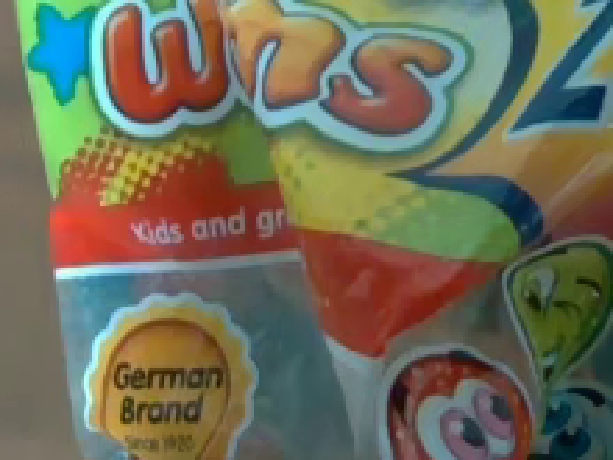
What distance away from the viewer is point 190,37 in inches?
5.05

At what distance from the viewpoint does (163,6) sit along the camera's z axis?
0.423ft

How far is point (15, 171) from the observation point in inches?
8.58

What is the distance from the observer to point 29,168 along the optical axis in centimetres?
21.7

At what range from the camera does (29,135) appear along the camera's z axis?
21.7 cm
